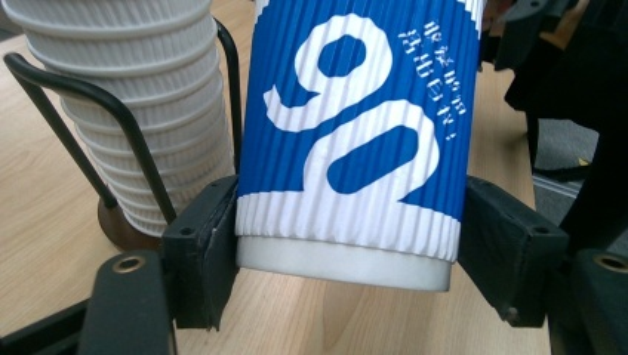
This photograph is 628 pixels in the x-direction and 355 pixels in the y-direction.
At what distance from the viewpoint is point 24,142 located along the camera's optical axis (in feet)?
0.893

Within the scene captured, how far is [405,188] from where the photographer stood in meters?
0.061

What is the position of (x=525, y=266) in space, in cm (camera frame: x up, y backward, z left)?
(-1.8, -6.3, -4.2)

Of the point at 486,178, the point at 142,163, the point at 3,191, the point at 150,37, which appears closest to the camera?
the point at 150,37

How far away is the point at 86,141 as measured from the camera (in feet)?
0.522

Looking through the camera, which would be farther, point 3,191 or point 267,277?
point 3,191

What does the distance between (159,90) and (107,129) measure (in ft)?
0.103

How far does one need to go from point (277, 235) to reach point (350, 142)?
23mm

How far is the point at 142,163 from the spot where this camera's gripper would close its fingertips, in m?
0.098

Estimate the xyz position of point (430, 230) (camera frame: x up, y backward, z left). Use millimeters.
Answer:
(-10, -64, -23)

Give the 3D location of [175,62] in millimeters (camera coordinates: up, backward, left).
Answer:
(49, -135, 59)

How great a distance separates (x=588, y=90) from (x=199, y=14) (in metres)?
0.282

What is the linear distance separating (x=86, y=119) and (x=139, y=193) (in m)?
0.049

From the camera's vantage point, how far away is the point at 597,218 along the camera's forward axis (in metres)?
0.408

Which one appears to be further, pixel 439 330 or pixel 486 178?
pixel 486 178

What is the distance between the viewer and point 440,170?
0.064 metres

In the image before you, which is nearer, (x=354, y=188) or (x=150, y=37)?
(x=354, y=188)

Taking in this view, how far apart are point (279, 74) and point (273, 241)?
33 mm

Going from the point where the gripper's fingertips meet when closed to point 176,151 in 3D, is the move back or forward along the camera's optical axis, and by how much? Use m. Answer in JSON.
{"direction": "forward", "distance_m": 0.050}

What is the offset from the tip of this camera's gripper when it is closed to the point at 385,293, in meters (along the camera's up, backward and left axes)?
(-0.069, -0.098, -0.037)

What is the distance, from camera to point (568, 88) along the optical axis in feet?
0.821

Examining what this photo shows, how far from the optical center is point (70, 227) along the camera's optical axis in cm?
22.3

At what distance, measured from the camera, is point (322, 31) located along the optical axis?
0.201 ft

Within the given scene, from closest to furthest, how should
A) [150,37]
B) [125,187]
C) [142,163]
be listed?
[150,37] < [142,163] < [125,187]

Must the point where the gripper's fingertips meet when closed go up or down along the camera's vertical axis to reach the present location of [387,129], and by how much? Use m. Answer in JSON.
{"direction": "up", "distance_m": 0.017}

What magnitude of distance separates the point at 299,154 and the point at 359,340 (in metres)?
0.167

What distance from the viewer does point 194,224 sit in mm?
69
